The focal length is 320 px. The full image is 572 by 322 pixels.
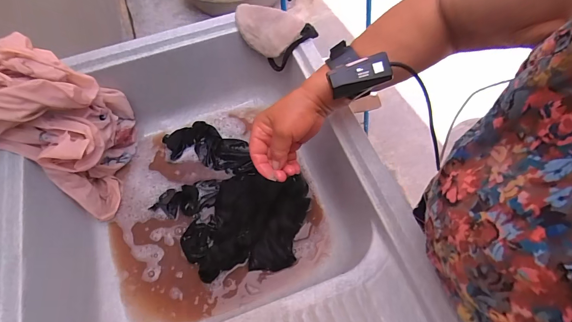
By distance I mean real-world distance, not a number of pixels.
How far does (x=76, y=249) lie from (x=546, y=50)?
0.661 metres

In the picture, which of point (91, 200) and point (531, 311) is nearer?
point (531, 311)

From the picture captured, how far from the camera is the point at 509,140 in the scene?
0.785 ft

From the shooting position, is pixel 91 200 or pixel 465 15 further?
pixel 91 200

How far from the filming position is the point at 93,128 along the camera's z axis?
53.1 cm

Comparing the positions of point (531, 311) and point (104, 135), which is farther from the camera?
point (104, 135)

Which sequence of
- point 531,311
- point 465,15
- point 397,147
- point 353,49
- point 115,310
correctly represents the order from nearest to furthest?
point 531,311, point 465,15, point 353,49, point 115,310, point 397,147

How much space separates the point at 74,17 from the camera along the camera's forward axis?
4.584 ft

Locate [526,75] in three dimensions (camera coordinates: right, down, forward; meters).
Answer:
(0.158, -0.056, 0.217)

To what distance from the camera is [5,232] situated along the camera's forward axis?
400mm

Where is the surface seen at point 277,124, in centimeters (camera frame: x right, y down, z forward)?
(-1.1, -4.6, 40.6)

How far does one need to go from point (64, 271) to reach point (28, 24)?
1.275 metres

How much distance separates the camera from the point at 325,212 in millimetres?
592

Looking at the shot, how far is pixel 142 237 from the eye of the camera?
1.916 feet

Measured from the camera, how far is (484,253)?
224 mm

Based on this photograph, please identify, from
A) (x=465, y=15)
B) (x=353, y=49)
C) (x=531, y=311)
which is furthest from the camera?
(x=353, y=49)

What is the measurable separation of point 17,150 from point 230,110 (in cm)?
38.0

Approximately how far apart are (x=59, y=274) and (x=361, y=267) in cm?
47.7

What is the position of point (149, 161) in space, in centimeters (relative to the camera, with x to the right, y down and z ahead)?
(-28.6, 0.2, 66.4)

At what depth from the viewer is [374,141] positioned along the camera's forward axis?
1.393 meters

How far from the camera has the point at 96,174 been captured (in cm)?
59.4

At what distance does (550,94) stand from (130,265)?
61.0 centimetres

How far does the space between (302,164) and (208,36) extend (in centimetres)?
29.3
